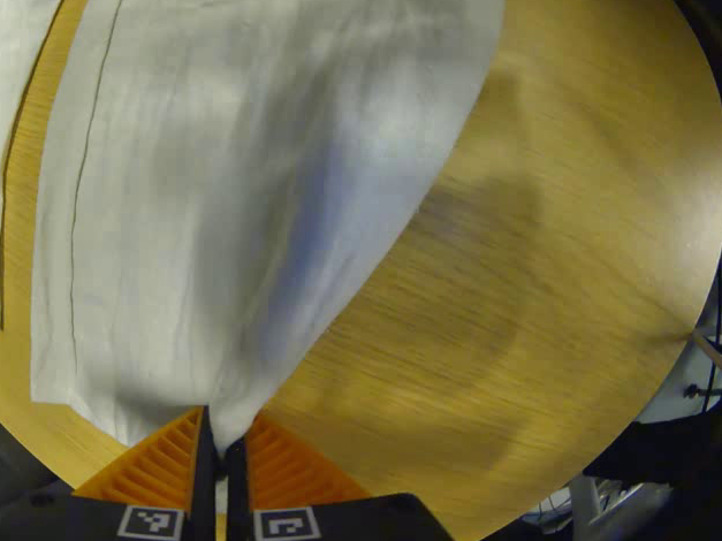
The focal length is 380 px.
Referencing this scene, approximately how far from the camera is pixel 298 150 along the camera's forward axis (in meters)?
0.114

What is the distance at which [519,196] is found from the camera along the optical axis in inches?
4.45

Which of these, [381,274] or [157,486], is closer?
[157,486]

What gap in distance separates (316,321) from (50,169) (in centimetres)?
15.7

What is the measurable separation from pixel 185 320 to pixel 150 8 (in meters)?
0.164

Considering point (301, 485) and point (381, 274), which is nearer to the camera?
point (301, 485)

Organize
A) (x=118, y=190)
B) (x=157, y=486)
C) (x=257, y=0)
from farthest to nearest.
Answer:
(x=118, y=190), (x=257, y=0), (x=157, y=486)

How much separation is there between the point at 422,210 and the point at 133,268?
0.117 m

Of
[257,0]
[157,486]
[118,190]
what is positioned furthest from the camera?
[118,190]

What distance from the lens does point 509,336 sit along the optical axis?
0.399 ft

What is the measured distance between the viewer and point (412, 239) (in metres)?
0.120

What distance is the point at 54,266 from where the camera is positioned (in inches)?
5.40

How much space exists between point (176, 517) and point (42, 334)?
0.552 ft

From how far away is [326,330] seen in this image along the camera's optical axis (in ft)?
0.421

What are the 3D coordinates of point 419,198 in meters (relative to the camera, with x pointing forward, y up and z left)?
(0.116, 0.025, -0.020)

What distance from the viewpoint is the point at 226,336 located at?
13.1 cm

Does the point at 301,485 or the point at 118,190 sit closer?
the point at 301,485

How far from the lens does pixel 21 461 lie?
0.336 metres

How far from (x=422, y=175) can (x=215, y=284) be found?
85 millimetres

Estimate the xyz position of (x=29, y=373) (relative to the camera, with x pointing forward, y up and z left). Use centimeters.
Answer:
(15.9, -8.5, 20.6)

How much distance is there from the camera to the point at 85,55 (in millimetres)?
114

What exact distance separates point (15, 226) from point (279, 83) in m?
0.178

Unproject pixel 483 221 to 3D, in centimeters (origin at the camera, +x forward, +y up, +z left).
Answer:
(11.6, 1.7, -4.1)
